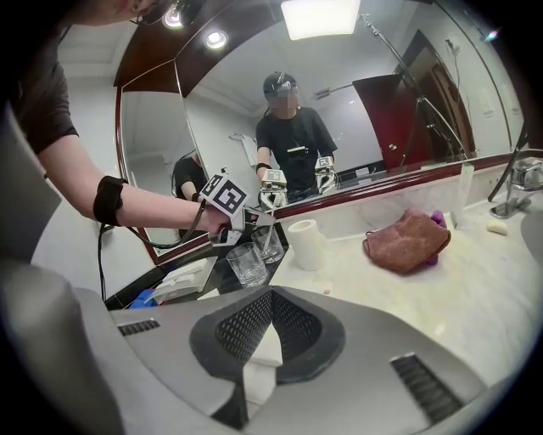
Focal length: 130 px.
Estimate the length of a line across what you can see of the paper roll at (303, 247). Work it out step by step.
True size ≈ 7.1 cm
Edges: (293, 251), (323, 240)
Apparent size = √((323 - 293)² + (251 - 240)²) = 32 px
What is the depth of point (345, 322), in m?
0.046
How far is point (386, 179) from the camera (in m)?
0.250
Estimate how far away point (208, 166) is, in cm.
82.9
